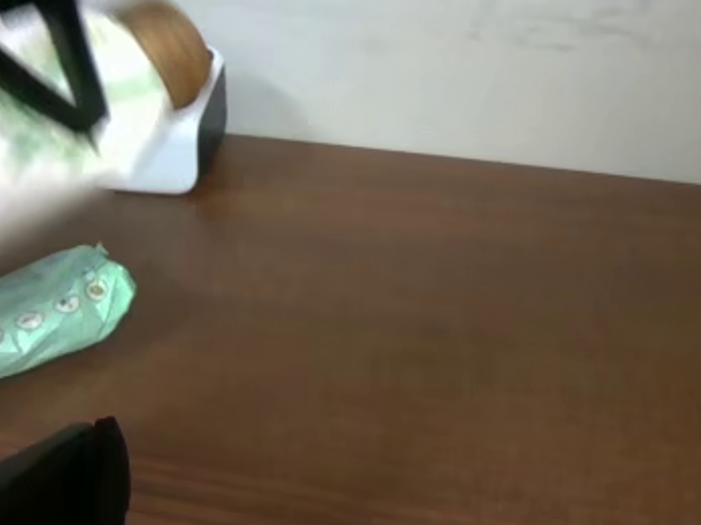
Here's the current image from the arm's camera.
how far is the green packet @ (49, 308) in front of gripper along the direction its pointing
213 mm
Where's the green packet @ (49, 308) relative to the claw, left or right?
left
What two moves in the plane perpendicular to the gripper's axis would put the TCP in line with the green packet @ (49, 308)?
198 mm left, 105 mm down
